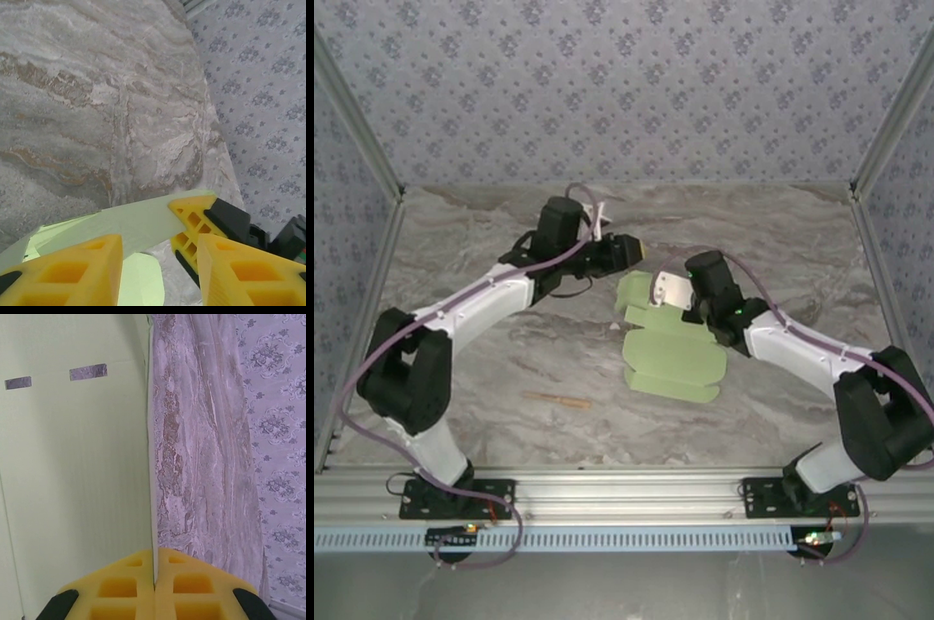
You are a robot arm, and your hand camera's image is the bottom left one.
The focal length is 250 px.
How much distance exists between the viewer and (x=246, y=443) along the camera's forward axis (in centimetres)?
43.3

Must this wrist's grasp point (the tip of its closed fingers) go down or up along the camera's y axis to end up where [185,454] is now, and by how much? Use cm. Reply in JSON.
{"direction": "up", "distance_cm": 5.1}

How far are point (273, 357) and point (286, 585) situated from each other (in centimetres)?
46.9

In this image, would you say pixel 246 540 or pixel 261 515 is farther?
pixel 261 515

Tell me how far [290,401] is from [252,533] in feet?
0.796

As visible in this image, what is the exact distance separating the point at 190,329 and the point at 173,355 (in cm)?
5.4

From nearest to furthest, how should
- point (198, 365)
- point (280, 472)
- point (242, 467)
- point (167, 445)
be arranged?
point (167, 445)
point (198, 365)
point (242, 467)
point (280, 472)

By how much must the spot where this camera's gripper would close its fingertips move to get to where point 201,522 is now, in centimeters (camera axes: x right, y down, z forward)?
(6.5, 4.0, 24.2)

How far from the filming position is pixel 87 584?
0.219ft

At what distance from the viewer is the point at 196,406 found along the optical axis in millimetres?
320

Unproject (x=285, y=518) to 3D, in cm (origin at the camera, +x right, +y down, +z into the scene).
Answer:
(25.9, 10.2, 48.5)

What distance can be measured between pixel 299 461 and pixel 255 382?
0.156 metres

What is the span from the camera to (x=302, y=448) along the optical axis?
419 millimetres

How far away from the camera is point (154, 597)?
60mm

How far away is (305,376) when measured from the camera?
0.378m

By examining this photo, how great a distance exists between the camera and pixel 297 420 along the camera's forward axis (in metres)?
0.407

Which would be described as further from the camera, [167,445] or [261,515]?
[261,515]

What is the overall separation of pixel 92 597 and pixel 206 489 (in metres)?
0.294

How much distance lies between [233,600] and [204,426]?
29.4cm

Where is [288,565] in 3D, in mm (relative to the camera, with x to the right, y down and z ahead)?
(284, 207, 519)

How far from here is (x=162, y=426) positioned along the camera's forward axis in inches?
10.73

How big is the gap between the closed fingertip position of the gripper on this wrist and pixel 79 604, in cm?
4.0

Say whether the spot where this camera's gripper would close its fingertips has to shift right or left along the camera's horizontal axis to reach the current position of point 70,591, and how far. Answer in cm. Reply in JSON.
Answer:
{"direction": "left", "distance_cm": 2.2}

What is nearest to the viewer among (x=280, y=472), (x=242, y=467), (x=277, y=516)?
(x=242, y=467)

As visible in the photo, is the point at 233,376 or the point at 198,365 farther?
the point at 233,376

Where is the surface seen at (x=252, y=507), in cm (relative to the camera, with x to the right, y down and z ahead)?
(18.3, 7.5, 45.7)

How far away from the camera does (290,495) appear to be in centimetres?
46.1
